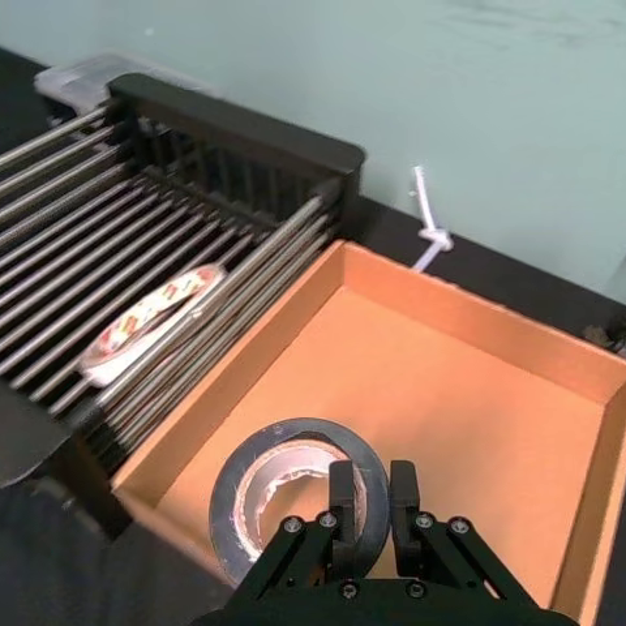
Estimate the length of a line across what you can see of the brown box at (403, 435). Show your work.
Real size ≈ 21.1 cm
Endpoints: (194, 388), (624, 486)
Apparent size = sqrt((624 - 194)^2 + (486 - 388)^2) = 441 px
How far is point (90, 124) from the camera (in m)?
0.374
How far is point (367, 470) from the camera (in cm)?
18.0
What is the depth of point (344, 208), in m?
0.330
